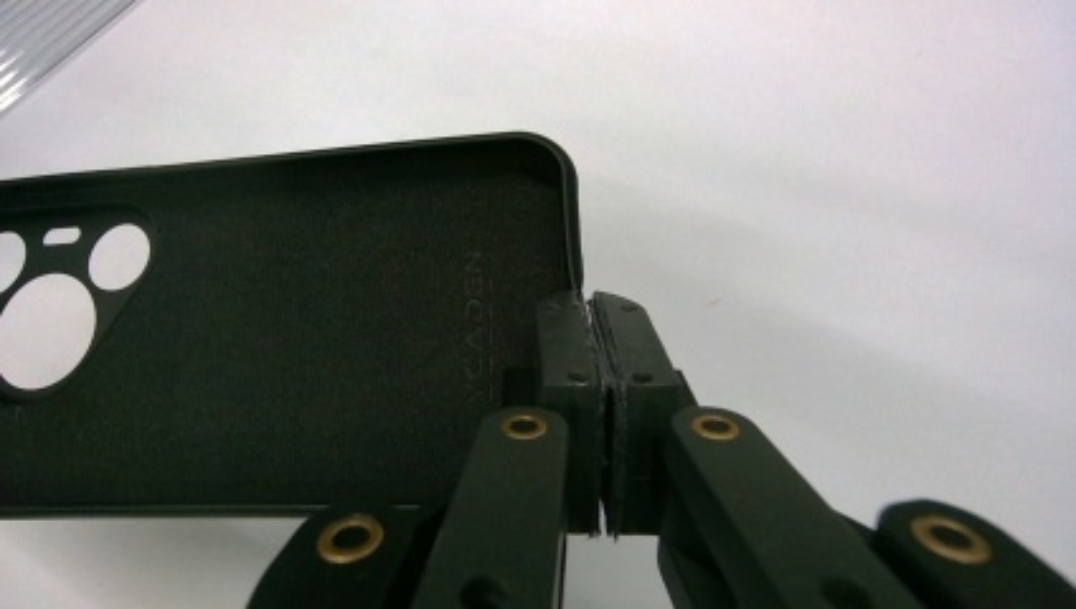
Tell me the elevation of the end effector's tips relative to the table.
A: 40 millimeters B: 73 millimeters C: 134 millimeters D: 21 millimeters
B
